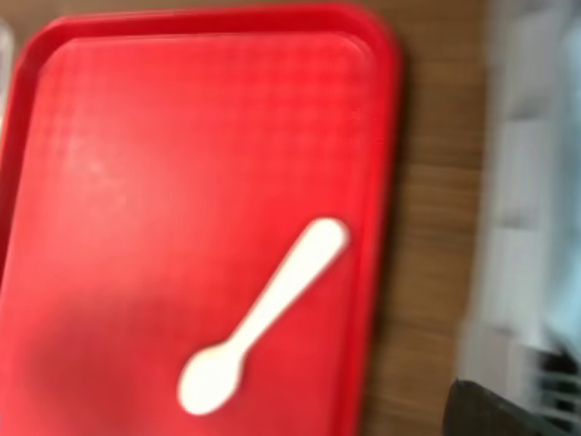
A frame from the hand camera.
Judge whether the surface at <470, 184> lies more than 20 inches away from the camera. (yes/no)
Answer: No.
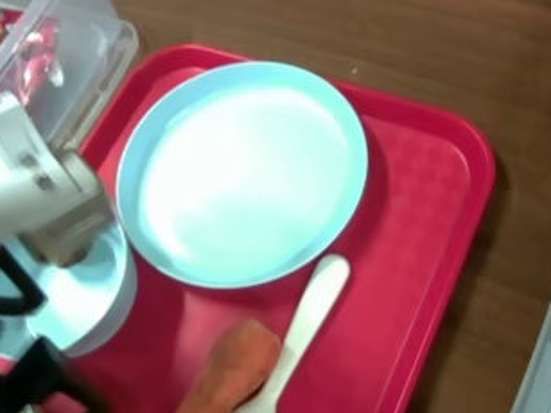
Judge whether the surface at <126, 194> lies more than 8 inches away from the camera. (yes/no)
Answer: Yes.
